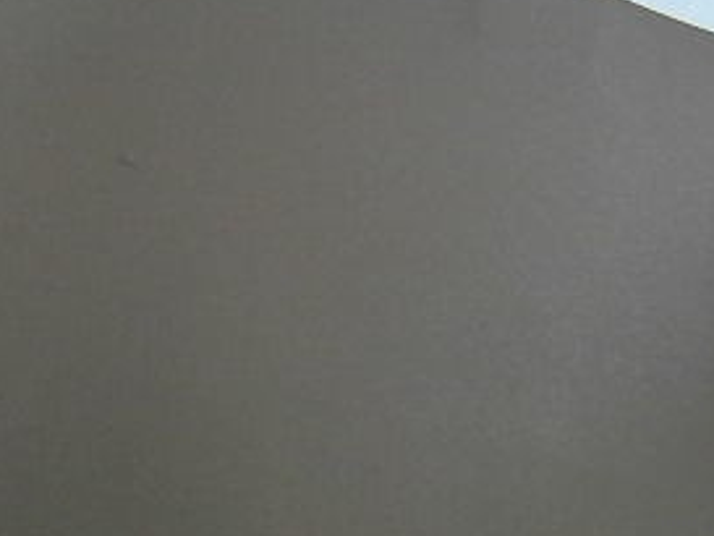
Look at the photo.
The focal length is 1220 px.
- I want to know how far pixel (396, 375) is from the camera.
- 11.8in.
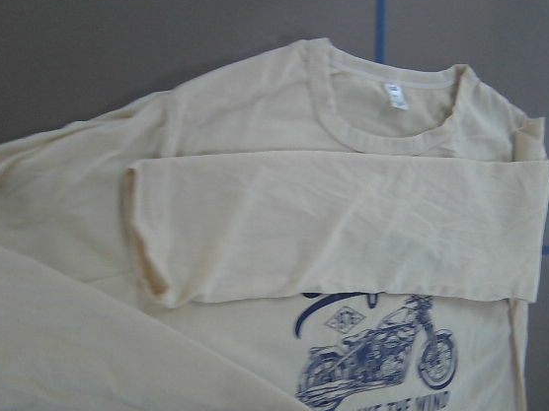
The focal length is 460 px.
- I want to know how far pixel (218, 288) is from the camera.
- 12.5in.
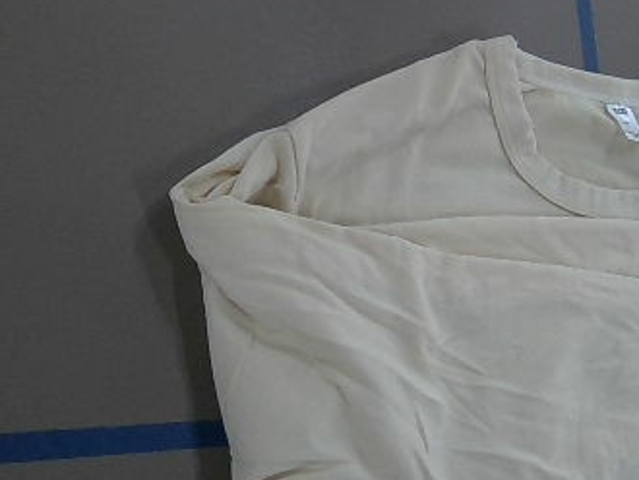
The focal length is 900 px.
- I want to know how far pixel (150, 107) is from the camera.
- 14.3in.
